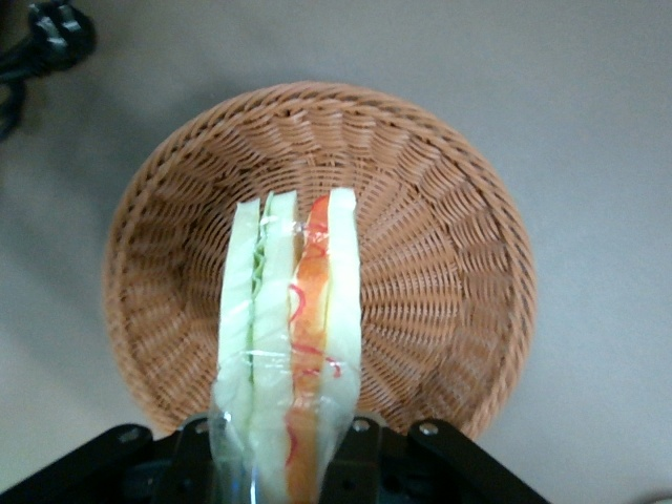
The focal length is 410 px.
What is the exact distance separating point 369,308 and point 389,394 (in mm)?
74

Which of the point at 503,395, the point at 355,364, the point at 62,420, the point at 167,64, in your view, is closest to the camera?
the point at 355,364

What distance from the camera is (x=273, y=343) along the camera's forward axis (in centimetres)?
11.7

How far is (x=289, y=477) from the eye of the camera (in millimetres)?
103

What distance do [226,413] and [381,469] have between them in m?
0.045

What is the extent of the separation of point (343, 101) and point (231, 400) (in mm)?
196

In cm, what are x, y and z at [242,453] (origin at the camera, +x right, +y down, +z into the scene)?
(-2.5, 5.1, 10.5)

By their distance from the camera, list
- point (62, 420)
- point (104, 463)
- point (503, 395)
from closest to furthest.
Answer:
point (104, 463) < point (503, 395) < point (62, 420)

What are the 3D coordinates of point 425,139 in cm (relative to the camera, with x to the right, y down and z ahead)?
(5.4, -7.4, 25.3)

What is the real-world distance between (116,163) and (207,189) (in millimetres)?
87

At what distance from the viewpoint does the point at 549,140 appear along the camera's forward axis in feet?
0.971

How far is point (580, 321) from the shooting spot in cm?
32.0

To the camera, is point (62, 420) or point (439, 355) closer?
point (439, 355)

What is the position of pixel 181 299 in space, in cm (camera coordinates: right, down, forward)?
(-12.3, 3.3, 31.7)

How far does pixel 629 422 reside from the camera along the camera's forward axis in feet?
1.094

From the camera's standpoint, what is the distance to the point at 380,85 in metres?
0.296

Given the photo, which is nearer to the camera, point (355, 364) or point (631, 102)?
point (355, 364)

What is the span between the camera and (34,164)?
0.320 metres

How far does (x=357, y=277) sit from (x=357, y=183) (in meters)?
0.179

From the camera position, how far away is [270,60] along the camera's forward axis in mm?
297

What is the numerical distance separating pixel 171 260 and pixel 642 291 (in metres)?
0.361

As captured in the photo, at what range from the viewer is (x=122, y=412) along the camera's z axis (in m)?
0.358

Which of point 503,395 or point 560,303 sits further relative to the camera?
point 560,303
